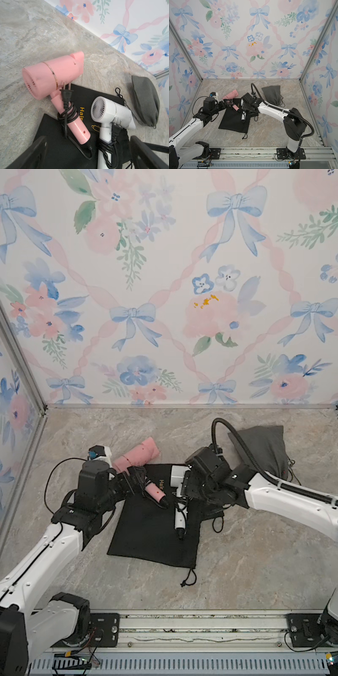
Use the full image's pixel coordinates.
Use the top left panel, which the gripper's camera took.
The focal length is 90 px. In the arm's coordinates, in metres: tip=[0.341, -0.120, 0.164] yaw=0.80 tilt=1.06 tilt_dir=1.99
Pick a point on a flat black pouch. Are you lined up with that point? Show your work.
Flat black pouch: pixel (51, 146)
Spot straight below the gripper: (51, 139)
Offset right in the picture: about 0.005 m
Offset up in the picture: about -0.012 m
Picture right, in the arm's axes = (cos(yaw), sin(yaw)) = (cos(0.80), sin(0.80)) = (0.697, 0.717)
Picture up, in the arm's axes = (-sin(yaw), cos(yaw)) = (-0.717, 0.697)
Move = offset right * picture right + offset up * picture up = 0.005 * (0.697, 0.717) + (-0.012) * (-0.717, 0.697) = (0.012, -0.005) m
Target = tip + move = (0.341, -0.120) + (0.012, -0.005) = (0.353, -0.125) m
Distance to move = sqrt(0.012^2 + (-0.005)^2) = 0.013 m
Lined up (within 0.02 m)? 0.013 < 0.02, so yes
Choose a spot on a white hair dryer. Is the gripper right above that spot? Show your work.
White hair dryer: pixel (111, 112)
Spot straight below the gripper: (51, 139)
Offset right in the picture: about 0.132 m
Offset up in the picture: about 0.057 m
Picture right, in the arm's axes = (cos(yaw), sin(yaw)) = (cos(0.80), sin(0.80)) = (0.697, 0.717)
Picture up, in the arm's axes = (-sin(yaw), cos(yaw)) = (-0.717, 0.697)
Move = offset right * picture right + offset up * picture up = 0.132 * (0.697, 0.717) + 0.057 * (-0.717, 0.697) = (0.051, 0.134) m
Target = tip + move = (0.341, -0.120) + (0.051, 0.134) = (0.392, 0.014) m
Distance to move = sqrt(0.051^2 + 0.134^2) = 0.143 m
Lined up (within 0.02 m)? 0.143 >= 0.02, so no
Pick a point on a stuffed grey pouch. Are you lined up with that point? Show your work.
Stuffed grey pouch: pixel (145, 99)
Spot straight below the gripper: (51, 139)
Offset right in the picture: about 0.371 m
Offset up in the picture: about 0.141 m
Picture right, in the arm's axes = (cos(yaw), sin(yaw)) = (cos(0.80), sin(0.80)) = (0.697, 0.717)
Picture up, in the arm's axes = (-sin(yaw), cos(yaw)) = (-0.717, 0.697)
Move = offset right * picture right + offset up * picture up = 0.371 * (0.697, 0.717) + 0.141 * (-0.717, 0.697) = (0.157, 0.364) m
Target = tip + move = (0.341, -0.120) + (0.157, 0.364) = (0.498, 0.244) m
Distance to move = sqrt(0.157^2 + 0.364^2) = 0.396 m
Lined up (within 0.02 m)? 0.396 >= 0.02, so no
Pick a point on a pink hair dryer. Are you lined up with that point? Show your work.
Pink hair dryer: pixel (51, 74)
Spot straight below the gripper: (51, 139)
Offset right in the picture: about -0.032 m
Offset up in the picture: about 0.107 m
Picture right, in the arm's axes = (cos(yaw), sin(yaw)) = (cos(0.80), sin(0.80)) = (0.697, 0.717)
Picture up, in the arm's axes = (-sin(yaw), cos(yaw)) = (-0.717, 0.697)
Move = offset right * picture right + offset up * picture up = -0.032 * (0.697, 0.717) + 0.107 * (-0.717, 0.697) = (-0.099, 0.052) m
Target = tip + move = (0.341, -0.120) + (-0.099, 0.052) = (0.242, -0.068) m
Distance to move = sqrt((-0.099)^2 + 0.052^2) = 0.112 m
Lined up (within 0.02 m)? 0.112 >= 0.02, so no
